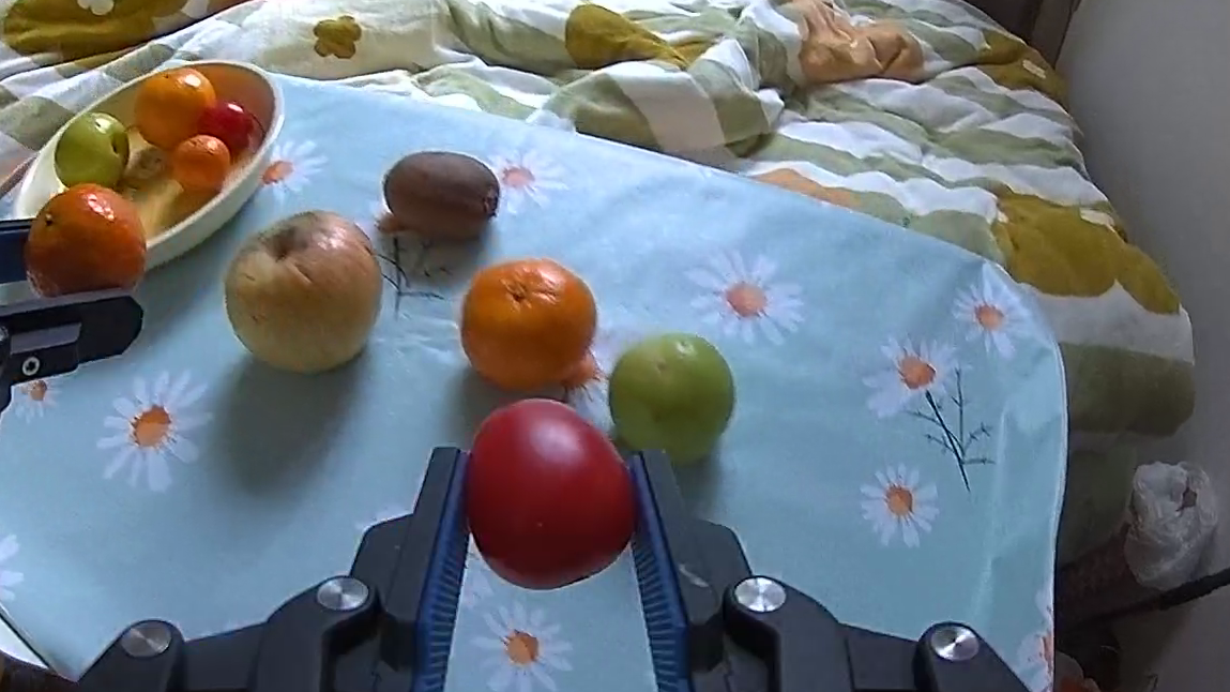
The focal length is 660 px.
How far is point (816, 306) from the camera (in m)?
0.322
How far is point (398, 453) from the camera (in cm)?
27.2
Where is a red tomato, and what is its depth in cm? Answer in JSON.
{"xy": [550, 505], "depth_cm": 10.5}
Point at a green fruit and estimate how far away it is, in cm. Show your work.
Pixel: (669, 389)
Endpoints: (610, 376), (732, 412)
Size in pixels = sqrt((732 - 610)^2 + (412 - 376)^2) = 127 px
Actual size: about 5.0 cm
Distance = focal length * actual size / size in pixels = 660 * 5.0 / 127 = 26.0 cm
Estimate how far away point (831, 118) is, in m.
0.754
